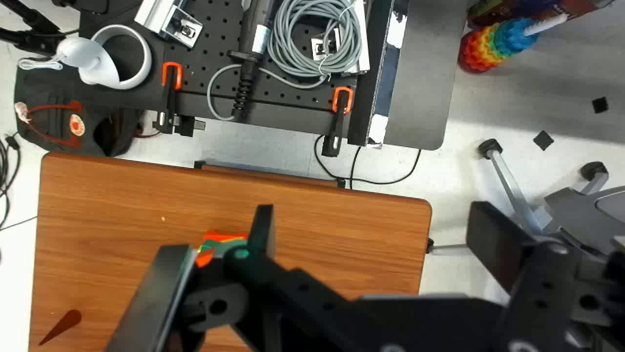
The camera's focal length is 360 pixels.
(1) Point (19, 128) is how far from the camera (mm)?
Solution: 1189 millimeters.
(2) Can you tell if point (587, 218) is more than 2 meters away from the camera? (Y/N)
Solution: N.
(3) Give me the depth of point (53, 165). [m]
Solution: 0.533 meters.
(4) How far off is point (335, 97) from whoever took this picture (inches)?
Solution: 21.8 inches.
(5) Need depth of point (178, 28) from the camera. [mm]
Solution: 537 millimeters.
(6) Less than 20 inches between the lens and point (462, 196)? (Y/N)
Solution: N.
